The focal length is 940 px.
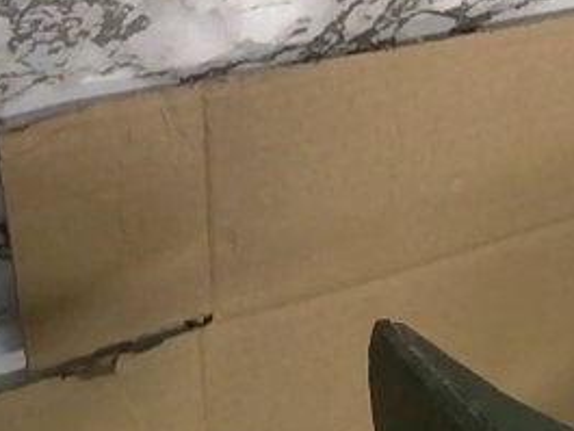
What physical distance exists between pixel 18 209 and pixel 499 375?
0.133 metres

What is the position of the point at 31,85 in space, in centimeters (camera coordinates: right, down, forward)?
(-4.3, -2.2, 15.4)

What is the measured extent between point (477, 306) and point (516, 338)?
0.018 m

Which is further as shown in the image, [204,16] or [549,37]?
[549,37]

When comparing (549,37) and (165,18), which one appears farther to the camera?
(549,37)

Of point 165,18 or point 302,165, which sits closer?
point 165,18

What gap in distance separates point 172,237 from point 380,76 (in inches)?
2.11

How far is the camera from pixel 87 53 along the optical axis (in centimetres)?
15.8

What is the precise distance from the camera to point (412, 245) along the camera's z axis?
0.210 metres

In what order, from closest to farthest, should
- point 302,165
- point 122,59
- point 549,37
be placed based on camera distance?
point 122,59, point 302,165, point 549,37

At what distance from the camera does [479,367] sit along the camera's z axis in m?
0.233

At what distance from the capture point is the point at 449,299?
22.1 centimetres

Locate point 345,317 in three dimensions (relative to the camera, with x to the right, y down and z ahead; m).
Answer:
(0.012, 0.022, 0.206)

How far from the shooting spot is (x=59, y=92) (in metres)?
0.157

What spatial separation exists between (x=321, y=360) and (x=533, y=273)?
61 mm

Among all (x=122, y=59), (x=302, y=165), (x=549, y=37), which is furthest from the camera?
(x=549, y=37)

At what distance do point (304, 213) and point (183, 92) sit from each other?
0.039 metres

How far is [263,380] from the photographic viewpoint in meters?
0.199

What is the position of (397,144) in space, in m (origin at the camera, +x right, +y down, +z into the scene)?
(0.022, -0.015, 0.199)

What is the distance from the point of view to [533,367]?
9.60 inches

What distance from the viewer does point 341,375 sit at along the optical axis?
0.690ft

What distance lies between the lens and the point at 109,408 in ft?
0.590
